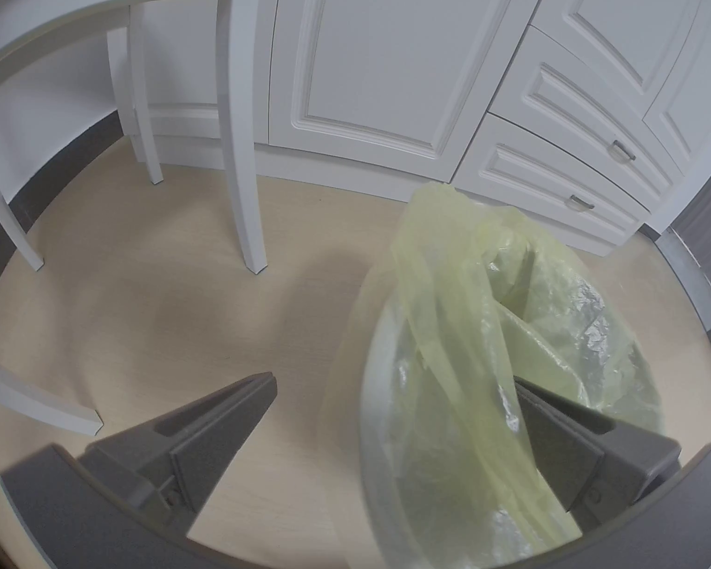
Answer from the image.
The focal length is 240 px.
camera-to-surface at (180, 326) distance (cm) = 30.0
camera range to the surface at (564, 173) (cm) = 40.9
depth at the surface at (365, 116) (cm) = 38.3
